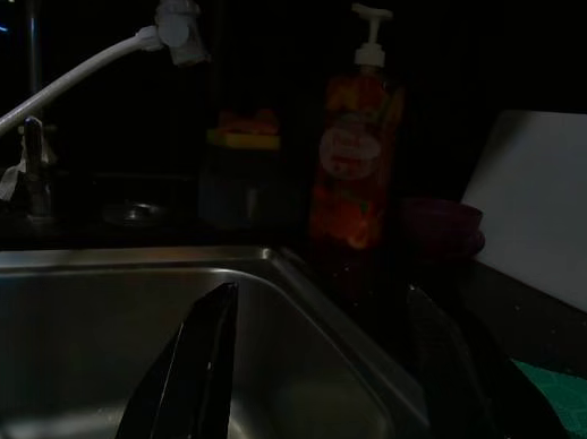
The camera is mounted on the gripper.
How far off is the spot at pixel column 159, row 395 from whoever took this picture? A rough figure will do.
The z-distance from the camera to the spot at pixel column 159, row 395 is 7cm.
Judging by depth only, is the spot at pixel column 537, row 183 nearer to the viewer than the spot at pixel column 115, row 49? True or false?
False
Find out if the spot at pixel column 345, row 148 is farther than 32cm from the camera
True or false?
True
